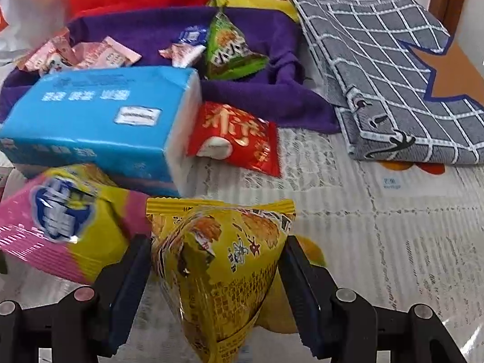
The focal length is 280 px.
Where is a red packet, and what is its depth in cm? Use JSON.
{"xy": [237, 139], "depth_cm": 19.2}
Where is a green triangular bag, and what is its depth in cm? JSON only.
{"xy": [230, 49], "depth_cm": 25.6}
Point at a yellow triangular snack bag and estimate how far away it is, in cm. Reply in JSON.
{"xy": [223, 269], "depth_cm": 8.1}
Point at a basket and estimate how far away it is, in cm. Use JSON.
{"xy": [255, 98], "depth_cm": 21.6}
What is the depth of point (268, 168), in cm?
20.1
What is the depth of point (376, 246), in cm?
16.0
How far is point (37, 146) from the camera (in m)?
0.166
